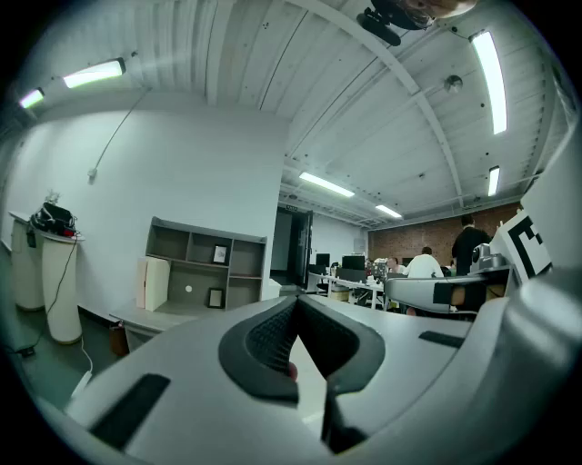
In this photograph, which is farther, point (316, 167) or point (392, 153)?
point (316, 167)

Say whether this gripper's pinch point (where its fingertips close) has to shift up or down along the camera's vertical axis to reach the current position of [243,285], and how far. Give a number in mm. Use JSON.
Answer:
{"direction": "down", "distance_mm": 405}

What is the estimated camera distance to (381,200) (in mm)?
3418

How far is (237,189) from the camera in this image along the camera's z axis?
1.13 m

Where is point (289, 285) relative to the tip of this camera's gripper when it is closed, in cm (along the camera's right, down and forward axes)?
(-7.7, 158.9, 378.1)

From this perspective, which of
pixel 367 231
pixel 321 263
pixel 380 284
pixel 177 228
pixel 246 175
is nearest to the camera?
pixel 177 228

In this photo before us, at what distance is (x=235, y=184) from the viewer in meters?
1.12

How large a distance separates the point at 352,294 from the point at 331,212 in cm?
261.5

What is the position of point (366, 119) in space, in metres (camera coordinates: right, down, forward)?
(0.943, -1.401, 1.324)

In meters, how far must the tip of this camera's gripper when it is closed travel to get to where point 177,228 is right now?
1.07

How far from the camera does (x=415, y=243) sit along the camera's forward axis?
3736mm

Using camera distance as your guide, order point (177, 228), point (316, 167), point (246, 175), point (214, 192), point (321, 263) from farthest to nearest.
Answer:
1. point (321, 263)
2. point (316, 167)
3. point (246, 175)
4. point (214, 192)
5. point (177, 228)

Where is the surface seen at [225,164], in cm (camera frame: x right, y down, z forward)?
(-60.3, -59.2, 110.1)

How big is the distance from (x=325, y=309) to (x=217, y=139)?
1553 mm

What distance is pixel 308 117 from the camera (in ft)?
4.79

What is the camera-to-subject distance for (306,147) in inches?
79.01

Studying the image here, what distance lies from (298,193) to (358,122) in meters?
2.08

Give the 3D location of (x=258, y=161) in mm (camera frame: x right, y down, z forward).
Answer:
(-327, -683, 1252)

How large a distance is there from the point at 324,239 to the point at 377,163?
114.58 inches

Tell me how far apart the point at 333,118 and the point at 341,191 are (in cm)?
126.2

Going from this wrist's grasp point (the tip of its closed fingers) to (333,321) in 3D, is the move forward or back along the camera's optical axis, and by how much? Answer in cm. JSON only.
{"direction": "back", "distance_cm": 4.0}

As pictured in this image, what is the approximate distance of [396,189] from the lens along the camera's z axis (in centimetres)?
276.8

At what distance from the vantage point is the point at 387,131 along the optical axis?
4.612 ft

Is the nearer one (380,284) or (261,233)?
(261,233)

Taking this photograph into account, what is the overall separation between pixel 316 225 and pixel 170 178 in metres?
4.04

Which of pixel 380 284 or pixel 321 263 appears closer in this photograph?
pixel 380 284

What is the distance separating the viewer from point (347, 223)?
5085 millimetres
